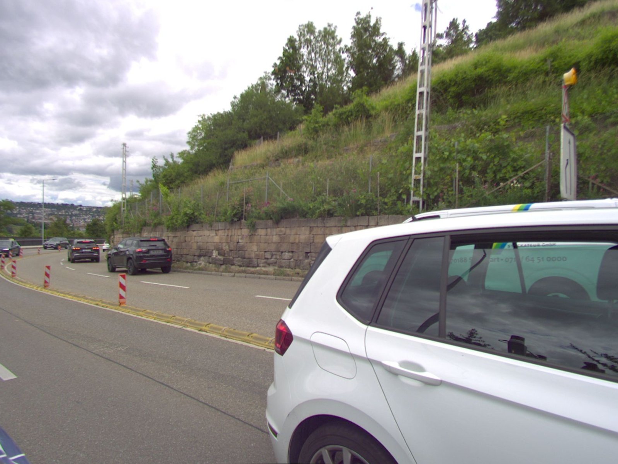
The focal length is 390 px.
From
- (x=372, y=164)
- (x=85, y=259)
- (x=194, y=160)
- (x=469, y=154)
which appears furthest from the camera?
(x=194, y=160)

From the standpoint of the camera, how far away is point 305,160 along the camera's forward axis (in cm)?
2043

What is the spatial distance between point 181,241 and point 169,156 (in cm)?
2092

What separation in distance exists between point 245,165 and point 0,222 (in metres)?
55.0

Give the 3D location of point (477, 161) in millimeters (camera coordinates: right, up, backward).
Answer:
(4794, 1944, -11200)

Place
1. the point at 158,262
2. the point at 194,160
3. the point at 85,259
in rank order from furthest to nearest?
the point at 194,160 → the point at 85,259 → the point at 158,262

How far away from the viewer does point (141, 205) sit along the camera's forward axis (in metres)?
28.3

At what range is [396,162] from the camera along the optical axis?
1262 centimetres

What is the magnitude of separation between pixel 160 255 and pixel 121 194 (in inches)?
733

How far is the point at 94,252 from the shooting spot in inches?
1021

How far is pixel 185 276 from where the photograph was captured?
16.2 m

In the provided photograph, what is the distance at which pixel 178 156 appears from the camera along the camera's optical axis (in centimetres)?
3399

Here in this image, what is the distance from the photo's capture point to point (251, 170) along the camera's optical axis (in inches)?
892

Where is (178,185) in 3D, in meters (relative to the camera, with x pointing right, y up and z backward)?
(-11.34, 3.98, -32.97)

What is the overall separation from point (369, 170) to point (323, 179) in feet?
10.9

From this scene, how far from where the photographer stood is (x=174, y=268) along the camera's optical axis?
16.4 meters

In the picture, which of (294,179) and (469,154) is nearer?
(469,154)

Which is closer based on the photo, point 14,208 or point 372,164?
point 372,164

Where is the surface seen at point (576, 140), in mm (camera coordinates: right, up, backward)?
(7762, 2575, -11580)

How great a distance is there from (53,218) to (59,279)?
65069mm

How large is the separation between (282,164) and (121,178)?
17905 mm

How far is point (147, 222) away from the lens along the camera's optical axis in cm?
2224

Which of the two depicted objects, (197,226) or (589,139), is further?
(197,226)
